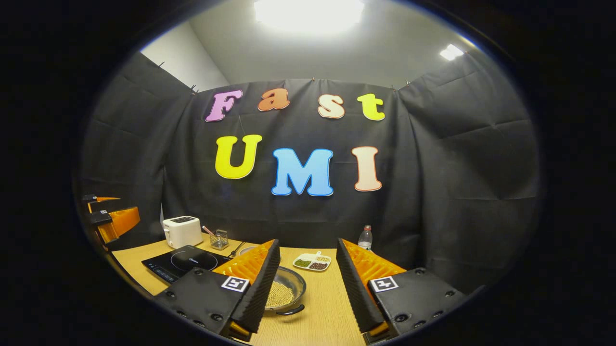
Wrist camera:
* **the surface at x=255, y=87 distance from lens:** 1.012 m.
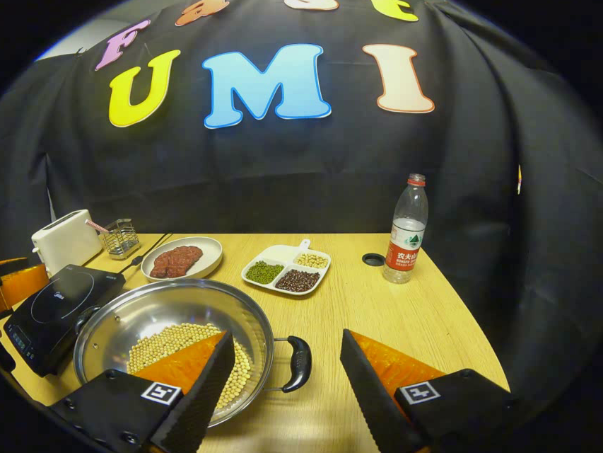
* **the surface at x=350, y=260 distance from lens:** 0.508 m.
